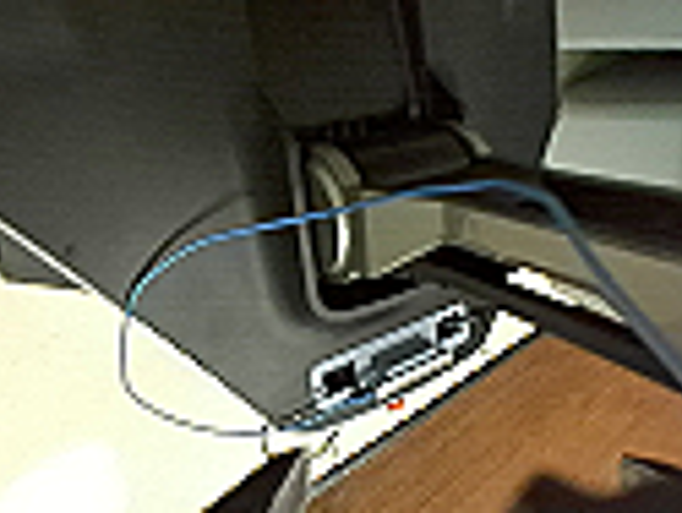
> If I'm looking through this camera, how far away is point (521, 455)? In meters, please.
Around 1.415 meters.
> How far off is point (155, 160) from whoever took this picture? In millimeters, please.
Roughly 412 millimeters.
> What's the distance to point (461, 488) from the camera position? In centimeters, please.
Close to 130.0 centimeters.
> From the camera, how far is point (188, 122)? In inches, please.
Approximately 16.4 inches.
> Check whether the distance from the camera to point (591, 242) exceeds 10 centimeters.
Yes.
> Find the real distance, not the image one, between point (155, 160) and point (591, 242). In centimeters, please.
It's about 33.2 centimeters.
